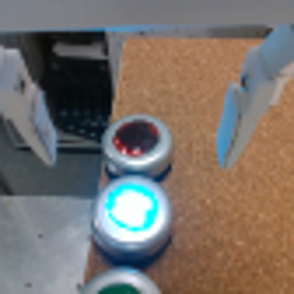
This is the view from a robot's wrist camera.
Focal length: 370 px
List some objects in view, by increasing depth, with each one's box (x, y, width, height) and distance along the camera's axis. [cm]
1. glowing blue push button: [94, 175, 78, 84]; 29.1 cm
2. red push button: [112, 119, 46, 39]; 33.5 cm
3. black keyboard: [46, 56, 66, 88]; 187.3 cm

